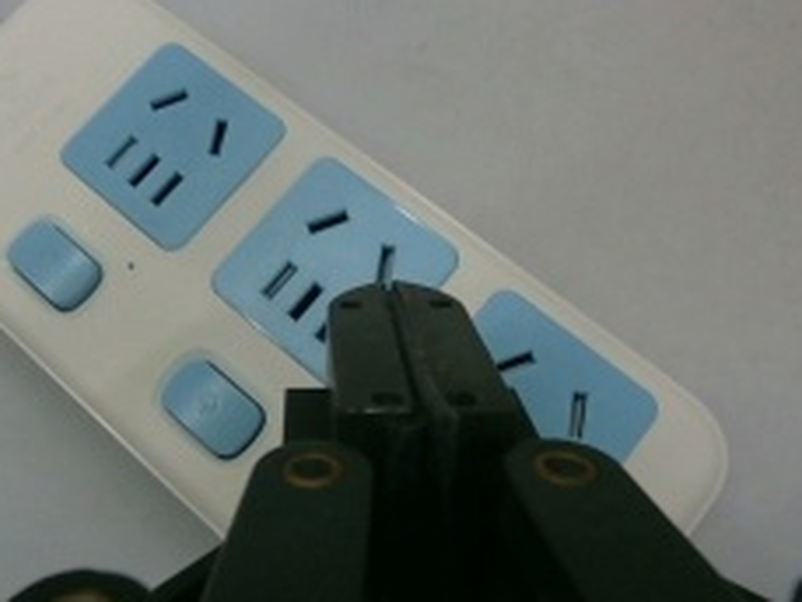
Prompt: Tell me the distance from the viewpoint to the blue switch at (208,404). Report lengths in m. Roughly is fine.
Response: Roughly 0.13 metres.

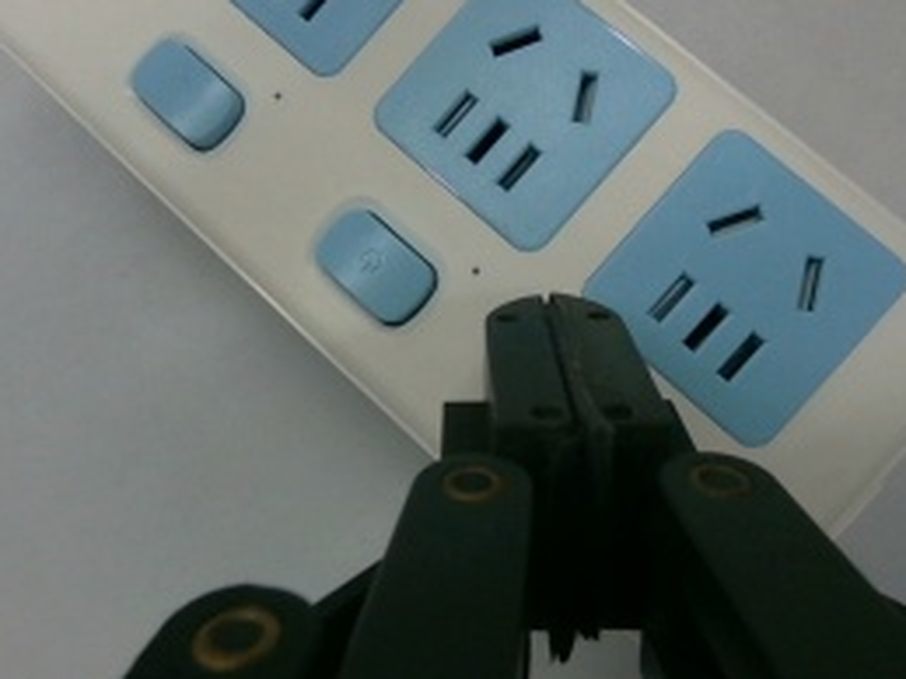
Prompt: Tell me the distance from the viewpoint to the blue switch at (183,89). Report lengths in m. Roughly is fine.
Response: Roughly 0.12 metres.

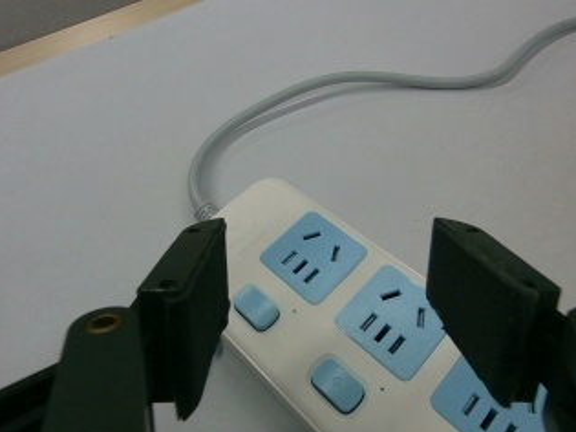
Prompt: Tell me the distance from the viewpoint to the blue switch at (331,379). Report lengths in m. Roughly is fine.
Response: Roughly 0.14 metres.

